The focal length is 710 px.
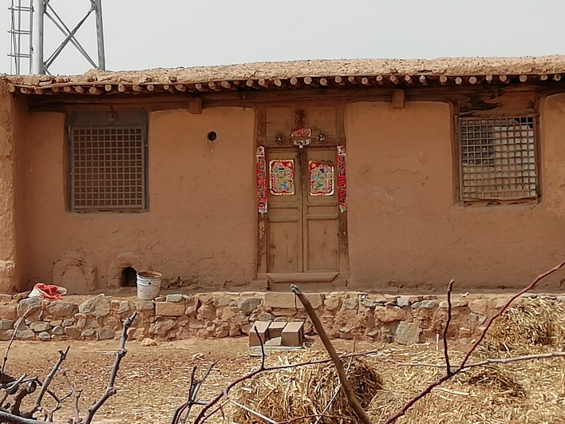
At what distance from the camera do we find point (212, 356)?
26.4 feet

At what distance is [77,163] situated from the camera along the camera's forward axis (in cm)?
983

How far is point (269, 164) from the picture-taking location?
31.2 feet

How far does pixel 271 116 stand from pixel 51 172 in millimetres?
3052

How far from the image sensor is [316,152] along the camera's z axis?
9.45m

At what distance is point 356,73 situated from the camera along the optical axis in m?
8.43

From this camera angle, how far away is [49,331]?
30.1 feet

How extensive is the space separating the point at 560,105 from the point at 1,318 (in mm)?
7444

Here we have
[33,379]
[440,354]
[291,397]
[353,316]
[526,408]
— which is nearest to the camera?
[33,379]

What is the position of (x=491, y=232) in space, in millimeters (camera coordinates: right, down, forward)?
(2626, 260, 8783)

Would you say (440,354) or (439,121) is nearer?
(440,354)

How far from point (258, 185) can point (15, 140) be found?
3.16 meters

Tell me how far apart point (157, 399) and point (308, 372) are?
1.69 metres

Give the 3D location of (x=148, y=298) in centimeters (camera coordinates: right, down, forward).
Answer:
(-165, 107, 895)

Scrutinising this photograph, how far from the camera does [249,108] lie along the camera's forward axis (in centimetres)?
932

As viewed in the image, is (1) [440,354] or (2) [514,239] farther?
(2) [514,239]

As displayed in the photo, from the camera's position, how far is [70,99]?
9.68m

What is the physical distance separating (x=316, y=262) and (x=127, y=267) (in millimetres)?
2573

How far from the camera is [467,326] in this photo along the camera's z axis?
27.4 ft

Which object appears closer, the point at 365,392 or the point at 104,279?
the point at 365,392

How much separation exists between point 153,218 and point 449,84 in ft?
13.8

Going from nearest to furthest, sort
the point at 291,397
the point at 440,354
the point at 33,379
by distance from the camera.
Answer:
the point at 33,379
the point at 291,397
the point at 440,354

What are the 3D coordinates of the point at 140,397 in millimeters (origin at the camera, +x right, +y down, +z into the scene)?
(-1292, 1684, 6574)
